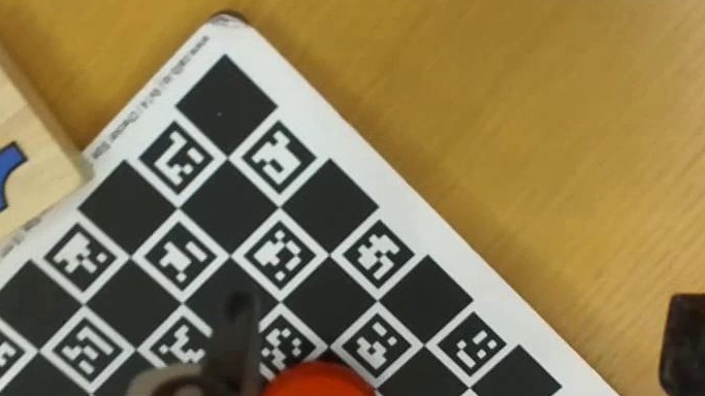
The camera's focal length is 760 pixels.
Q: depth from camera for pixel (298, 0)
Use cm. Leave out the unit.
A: 20.5
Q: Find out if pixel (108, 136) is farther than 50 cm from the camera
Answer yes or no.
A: no
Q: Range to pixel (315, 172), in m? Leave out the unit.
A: 0.209
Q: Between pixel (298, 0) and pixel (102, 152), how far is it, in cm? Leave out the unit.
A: 6.7
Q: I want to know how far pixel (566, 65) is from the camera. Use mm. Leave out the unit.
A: 219
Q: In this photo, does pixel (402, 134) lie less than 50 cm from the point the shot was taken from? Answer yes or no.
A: yes
